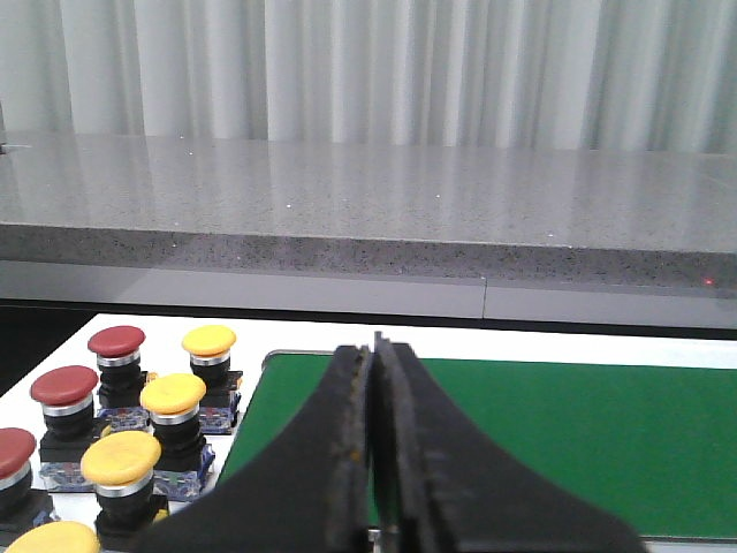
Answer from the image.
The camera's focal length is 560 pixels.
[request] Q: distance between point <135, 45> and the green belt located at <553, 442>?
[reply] Approx. 106.8cm.
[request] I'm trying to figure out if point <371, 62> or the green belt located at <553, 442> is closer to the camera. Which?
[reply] The green belt located at <553, 442>.
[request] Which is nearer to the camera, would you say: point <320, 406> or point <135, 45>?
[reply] Point <320, 406>.
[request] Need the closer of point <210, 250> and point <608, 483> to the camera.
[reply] Point <608, 483>.
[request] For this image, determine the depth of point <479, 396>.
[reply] Approx. 35.7cm.
